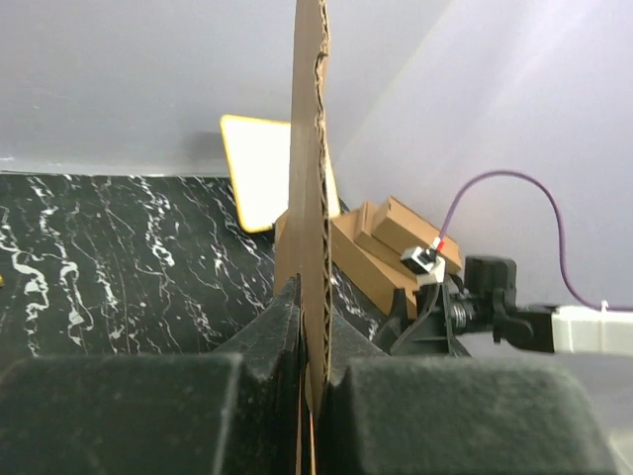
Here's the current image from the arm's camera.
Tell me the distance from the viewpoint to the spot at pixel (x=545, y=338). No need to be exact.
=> 0.51 m.
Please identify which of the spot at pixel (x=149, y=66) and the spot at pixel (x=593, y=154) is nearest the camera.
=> Closer: the spot at pixel (x=149, y=66)
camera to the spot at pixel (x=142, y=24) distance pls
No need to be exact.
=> The depth is 0.53 m.
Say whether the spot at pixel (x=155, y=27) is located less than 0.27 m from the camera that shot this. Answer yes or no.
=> no
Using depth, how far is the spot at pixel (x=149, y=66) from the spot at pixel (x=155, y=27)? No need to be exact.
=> Estimated: 0.06 m.
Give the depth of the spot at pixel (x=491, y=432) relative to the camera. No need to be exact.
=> It's roughly 0.03 m from the lens.
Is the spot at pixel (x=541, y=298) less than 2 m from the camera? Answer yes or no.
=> yes
